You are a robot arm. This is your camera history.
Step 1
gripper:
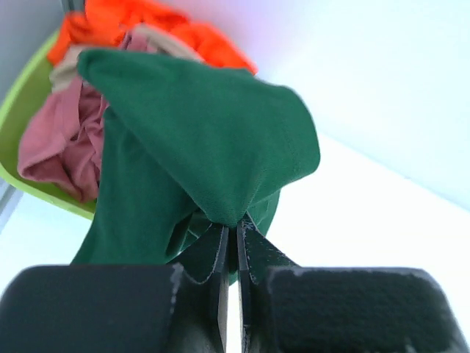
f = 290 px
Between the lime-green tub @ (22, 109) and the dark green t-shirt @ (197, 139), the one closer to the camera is the dark green t-shirt.
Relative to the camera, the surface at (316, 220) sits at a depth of 574 mm.
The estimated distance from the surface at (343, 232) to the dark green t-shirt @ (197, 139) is 532 mm.
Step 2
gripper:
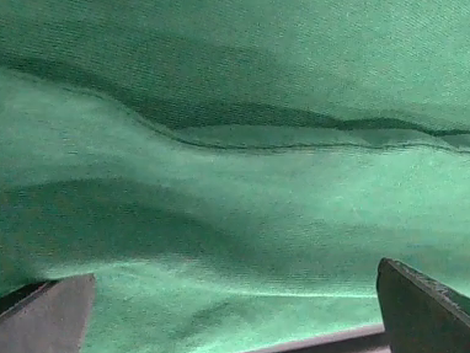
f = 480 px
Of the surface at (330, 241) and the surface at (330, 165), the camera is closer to the surface at (330, 165).
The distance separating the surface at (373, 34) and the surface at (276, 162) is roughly 44 mm.
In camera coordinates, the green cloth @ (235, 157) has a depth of 127 mm.
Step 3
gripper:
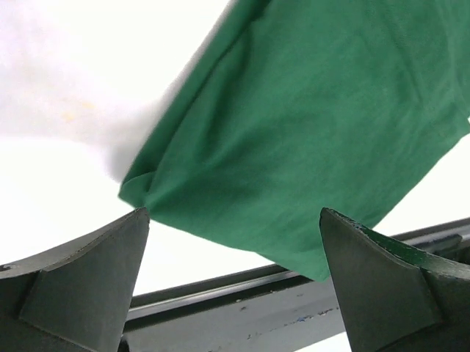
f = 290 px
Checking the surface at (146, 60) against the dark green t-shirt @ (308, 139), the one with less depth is the surface at (146, 60).
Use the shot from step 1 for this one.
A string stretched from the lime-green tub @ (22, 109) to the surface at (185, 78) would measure 327 mm.
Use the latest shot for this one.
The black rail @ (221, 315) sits 273 mm from the camera.
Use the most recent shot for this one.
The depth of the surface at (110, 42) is 132 mm.
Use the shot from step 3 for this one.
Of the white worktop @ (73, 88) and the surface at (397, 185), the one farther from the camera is the surface at (397, 185).
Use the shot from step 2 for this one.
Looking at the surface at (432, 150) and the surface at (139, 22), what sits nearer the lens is the surface at (139, 22).
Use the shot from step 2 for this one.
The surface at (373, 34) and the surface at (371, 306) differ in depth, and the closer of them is the surface at (373, 34).
